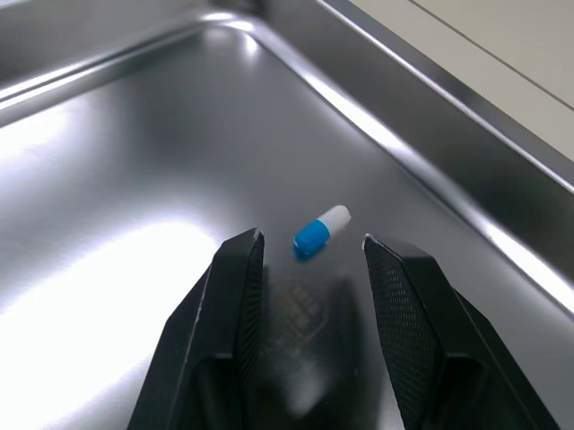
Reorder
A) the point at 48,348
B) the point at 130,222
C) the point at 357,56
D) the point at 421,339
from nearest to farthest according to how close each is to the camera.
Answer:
1. the point at 421,339
2. the point at 48,348
3. the point at 130,222
4. the point at 357,56

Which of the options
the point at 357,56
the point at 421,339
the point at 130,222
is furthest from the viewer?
the point at 357,56

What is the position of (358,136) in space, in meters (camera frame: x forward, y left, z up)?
(0.155, -0.031, 0.036)

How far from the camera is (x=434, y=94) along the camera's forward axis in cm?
13.2

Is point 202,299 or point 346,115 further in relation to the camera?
point 346,115

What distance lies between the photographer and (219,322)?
0.061 meters

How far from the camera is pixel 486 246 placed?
135 mm

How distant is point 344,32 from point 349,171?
2.35 inches

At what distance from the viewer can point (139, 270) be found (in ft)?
0.363

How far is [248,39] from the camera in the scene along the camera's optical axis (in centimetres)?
16.4

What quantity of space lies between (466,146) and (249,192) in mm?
84

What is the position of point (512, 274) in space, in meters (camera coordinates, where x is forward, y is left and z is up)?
(0.131, -0.085, -0.022)

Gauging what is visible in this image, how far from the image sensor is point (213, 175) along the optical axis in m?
0.134

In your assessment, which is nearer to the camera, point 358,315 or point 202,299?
point 202,299

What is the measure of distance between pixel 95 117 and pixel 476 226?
0.160 m

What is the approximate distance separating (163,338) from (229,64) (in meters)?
0.139

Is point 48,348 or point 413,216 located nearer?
point 48,348

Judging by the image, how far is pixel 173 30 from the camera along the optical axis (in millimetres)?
152

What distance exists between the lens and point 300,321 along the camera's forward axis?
110 mm

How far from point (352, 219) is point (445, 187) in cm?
4.2

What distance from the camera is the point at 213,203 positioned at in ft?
0.416

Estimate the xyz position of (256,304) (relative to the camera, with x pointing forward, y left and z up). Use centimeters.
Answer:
(7.9, 0.7, -2.0)

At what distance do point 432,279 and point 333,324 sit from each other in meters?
0.049
